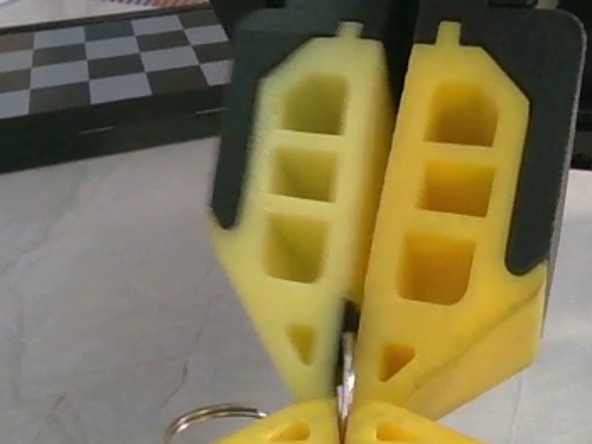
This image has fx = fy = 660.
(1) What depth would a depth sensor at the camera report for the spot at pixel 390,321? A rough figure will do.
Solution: approximately 97 millimetres
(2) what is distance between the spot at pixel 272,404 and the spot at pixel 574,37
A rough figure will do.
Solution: approximately 229 millimetres
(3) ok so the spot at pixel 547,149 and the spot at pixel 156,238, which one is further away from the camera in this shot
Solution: the spot at pixel 156,238
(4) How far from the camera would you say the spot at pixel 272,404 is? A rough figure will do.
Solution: approximately 290 millimetres
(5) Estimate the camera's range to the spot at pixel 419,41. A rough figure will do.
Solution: approximately 101 millimetres
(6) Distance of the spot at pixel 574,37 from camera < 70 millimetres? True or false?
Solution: false
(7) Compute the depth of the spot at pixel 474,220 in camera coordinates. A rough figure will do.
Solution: approximately 94 millimetres
